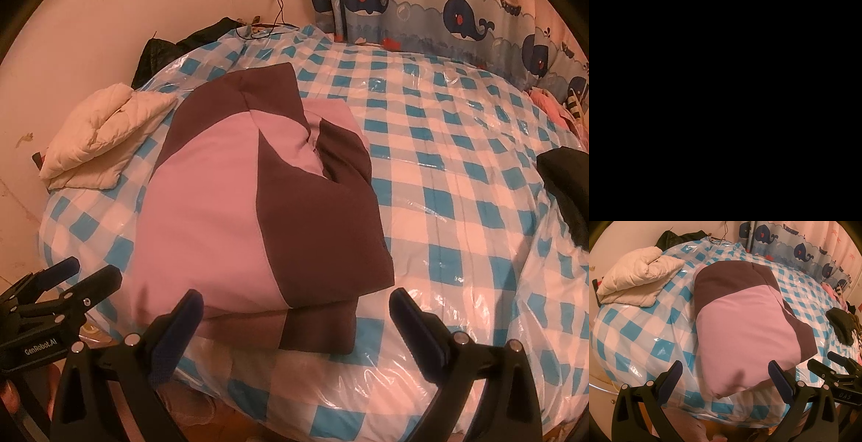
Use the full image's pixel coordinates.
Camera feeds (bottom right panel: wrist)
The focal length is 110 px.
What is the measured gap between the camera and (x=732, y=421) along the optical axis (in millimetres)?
264

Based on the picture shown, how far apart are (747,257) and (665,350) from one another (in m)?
0.929

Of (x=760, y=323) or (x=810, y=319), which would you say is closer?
(x=760, y=323)

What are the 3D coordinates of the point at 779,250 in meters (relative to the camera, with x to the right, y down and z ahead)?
(0.584, -0.863, 0.739)

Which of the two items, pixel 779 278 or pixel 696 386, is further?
pixel 779 278

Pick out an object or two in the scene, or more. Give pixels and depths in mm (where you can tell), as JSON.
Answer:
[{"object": "folded cream quilted blanket", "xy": [638, 275]}, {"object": "crumpled black garment", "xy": [678, 237]}, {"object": "glossy blue-and-white checked plastic cover", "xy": [640, 329], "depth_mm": 240}]

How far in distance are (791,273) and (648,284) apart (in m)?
1.046

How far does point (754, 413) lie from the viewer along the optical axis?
0.218 meters

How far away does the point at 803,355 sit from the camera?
181 mm

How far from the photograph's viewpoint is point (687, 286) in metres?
0.408

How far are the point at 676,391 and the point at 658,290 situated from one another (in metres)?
0.330

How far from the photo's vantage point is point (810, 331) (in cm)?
19.9

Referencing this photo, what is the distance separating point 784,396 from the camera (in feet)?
0.220

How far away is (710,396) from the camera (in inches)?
8.92

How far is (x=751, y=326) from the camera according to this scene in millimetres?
191

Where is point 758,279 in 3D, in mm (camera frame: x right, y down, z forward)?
(87, -137, 236)

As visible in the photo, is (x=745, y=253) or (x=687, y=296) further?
(x=745, y=253)
